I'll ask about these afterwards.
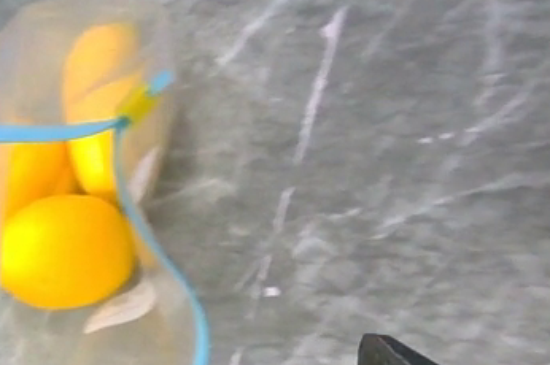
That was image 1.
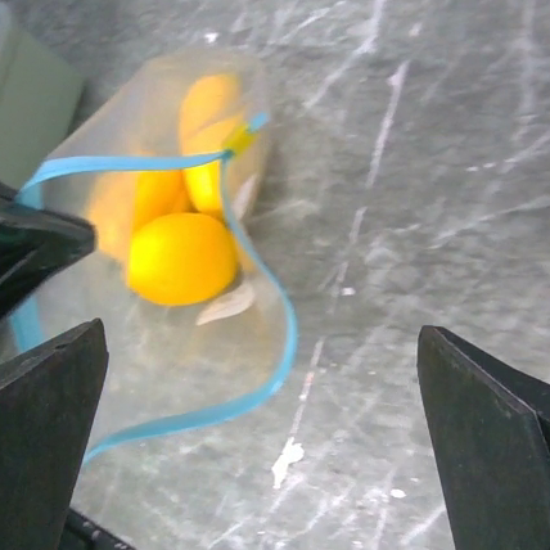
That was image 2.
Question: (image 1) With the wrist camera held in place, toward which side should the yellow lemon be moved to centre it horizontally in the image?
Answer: Right

